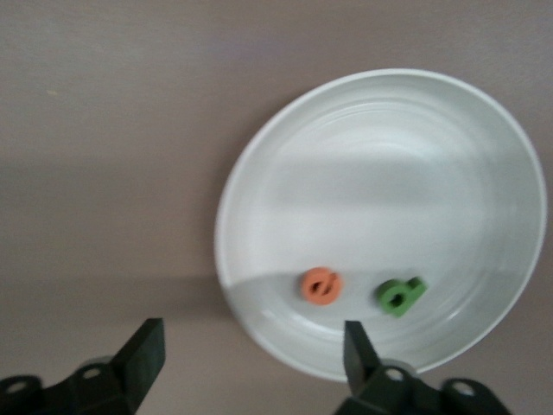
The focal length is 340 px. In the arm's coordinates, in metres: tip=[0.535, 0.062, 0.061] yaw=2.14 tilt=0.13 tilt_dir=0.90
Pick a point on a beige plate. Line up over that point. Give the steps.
Beige plate: at (485, 113)
Where the gripper would land: (257, 281)
Offset right in the picture ≈ 0.131 m
Offset up in the picture ≈ 0.104 m
Picture right, in the arm's axes = (cos(yaw), sin(yaw)) = (cos(2.14), sin(2.14)) = (-0.539, 0.842)
Picture up, in the arm's axes = (-sin(yaw), cos(yaw)) = (-0.842, -0.539)
Move = offset right × picture right + offset up × picture up = 0.131 × (-0.539, 0.842) + 0.104 × (-0.842, -0.539) = (-0.158, 0.054) m
Goal = tip + move = (0.535, 0.062) + (-0.158, 0.054) = (0.377, 0.116) m
Distance to move = √((-0.158)² + 0.054²) = 0.167 m
Lined up before the move (within 0.02 m)? 0.167 ≥ 0.02, so no
